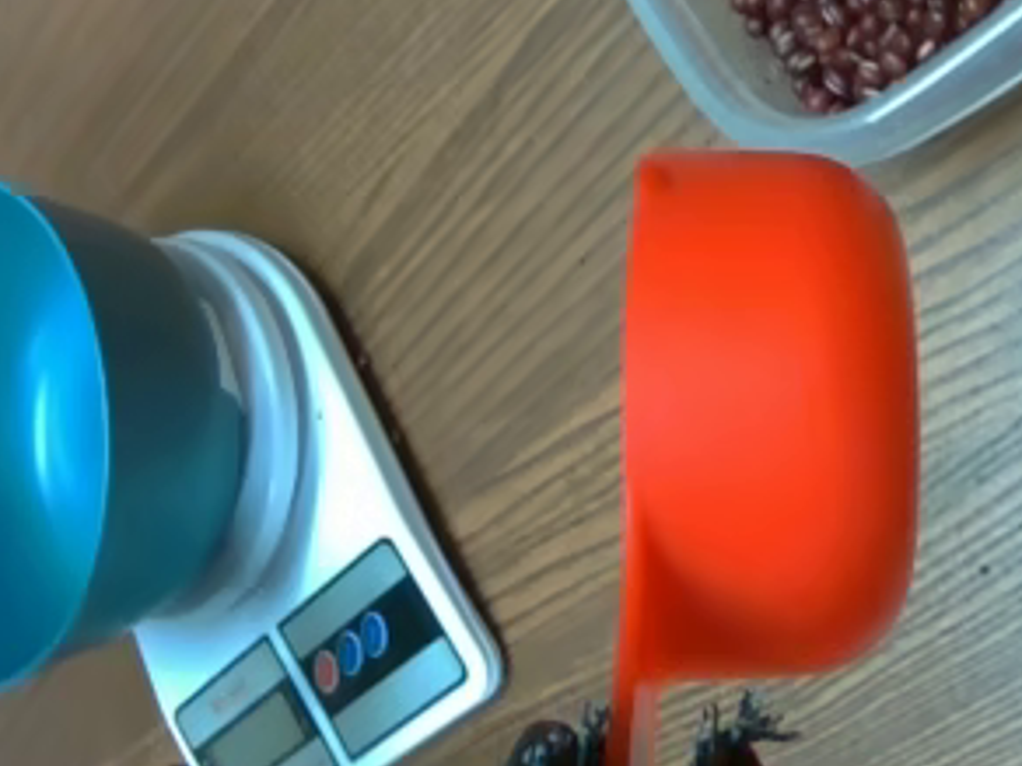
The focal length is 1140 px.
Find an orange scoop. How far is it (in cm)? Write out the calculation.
Position in the image: (771, 323)
Edge pixels: (625, 550), (912, 562)
Apparent size = sqrt((912 - 625)**2 + (562 - 550)**2) = 287 px
Real size ~ 2.5 cm
Depth = focal length * real size / apparent size = 1140 * 2.5 / 287 = 9.9 cm
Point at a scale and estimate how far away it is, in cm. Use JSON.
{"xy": [320, 655], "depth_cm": 39.6}
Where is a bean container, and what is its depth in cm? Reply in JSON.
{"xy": [708, 43], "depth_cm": 26.6}
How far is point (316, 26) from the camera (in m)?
0.43
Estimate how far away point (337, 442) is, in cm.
38.9
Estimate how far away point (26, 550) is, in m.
0.43
